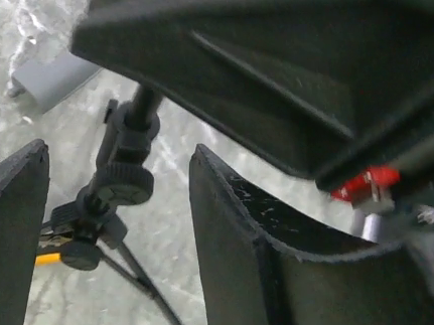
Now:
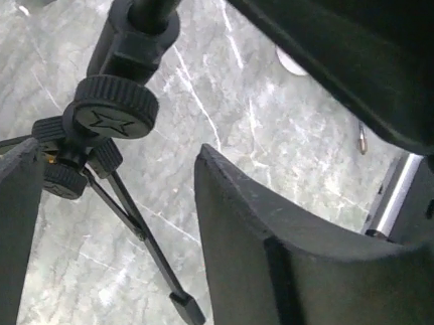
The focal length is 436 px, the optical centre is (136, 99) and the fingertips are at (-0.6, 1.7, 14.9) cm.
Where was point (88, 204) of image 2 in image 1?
[102, 281]
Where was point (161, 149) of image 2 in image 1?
[158, 223]
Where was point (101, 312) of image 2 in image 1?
out of view
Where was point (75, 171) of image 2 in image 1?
[90, 245]
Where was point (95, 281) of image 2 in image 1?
out of view
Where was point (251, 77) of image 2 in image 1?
[224, 151]
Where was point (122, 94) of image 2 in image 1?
[127, 173]
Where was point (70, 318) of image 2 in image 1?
out of view
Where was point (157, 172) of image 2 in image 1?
[157, 244]
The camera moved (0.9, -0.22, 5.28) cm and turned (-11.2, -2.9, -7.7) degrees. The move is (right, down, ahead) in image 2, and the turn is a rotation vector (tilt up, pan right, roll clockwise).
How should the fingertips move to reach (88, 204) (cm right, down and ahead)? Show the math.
Match in image 1: (102, 281)
Lens distortion: small
Without the rotation = (102, 281) rotated by (11.2, 2.9, 7.7) degrees = (108, 183)
Parallax in y = 183 - 204 = -21 px
Pixels from centre = 183 - 99 = 84 px
Depth = (focal length × move down - pixels from centre × move ahead) / parallax = (436 × (-0.22) - 84 × 5.28) / (-21) = (-95.92 - 443.52) / (-21) = -539.44 / (-21) = 25.7 cm
Right of the camera = (x - centre x) × depth / focal length = (88 - 136) × 25.7 / 436 = -2.8 cm
Down from the camera = (y - centre y) × depth / focal length = (204 - 99) × 25.7 / 436 = 6.2 cm
From the fingertips = (right, down, depth) - fingertips = (-2.8, 6.2, 25.7) - (-0.6, 1.7, 14.9) = (-2.2, 4.5, 10.8) cm
Between the fingers? no
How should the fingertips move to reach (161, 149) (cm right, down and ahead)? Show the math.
Match in image 1: (158, 223)
Lens distortion: small, but there's too little parallax to triangulate reliably
Depth by eye ≈ 28.5 cm
Right of the camera = (x - centre x) × depth / focal length = (161 - 136) × 28.5 / 436 = 1.6 cm
Down from the camera = (y - centre y) × depth / focal length = (149 - 99) × 28.5 / 436 = 3.3 cm
From the fingertips = (right, down, depth) - fingertips = (1.6, 3.3, 28.5) - (-0.6, 1.7, 14.9) = (2.2, 1.6, 13.6) cm
Between the fingers? no
